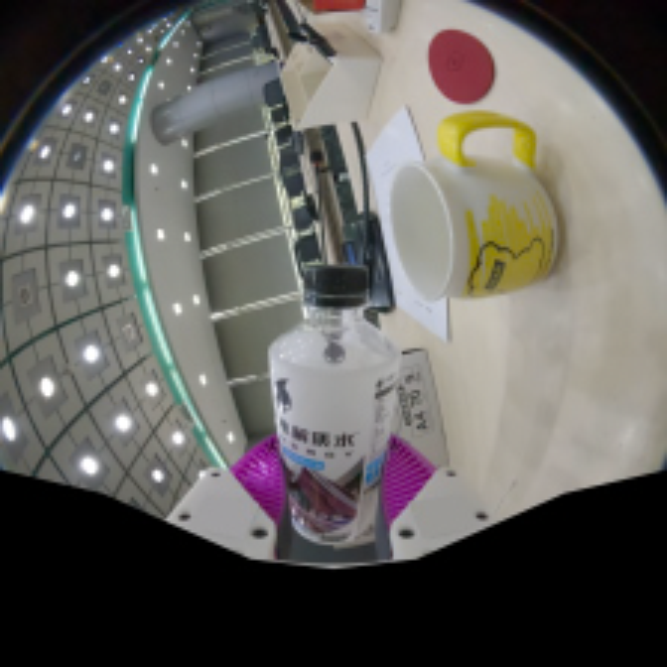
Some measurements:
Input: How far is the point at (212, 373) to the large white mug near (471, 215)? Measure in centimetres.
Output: around 492.6 centimetres
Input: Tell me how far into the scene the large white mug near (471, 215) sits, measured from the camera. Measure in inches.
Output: around 3.6 inches
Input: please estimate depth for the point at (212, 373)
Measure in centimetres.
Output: around 437.0 centimetres
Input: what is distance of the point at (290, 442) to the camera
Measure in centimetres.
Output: around 9.9 centimetres
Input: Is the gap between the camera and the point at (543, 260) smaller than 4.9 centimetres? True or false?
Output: false
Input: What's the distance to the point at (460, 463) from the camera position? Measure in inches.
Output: around 12.1 inches
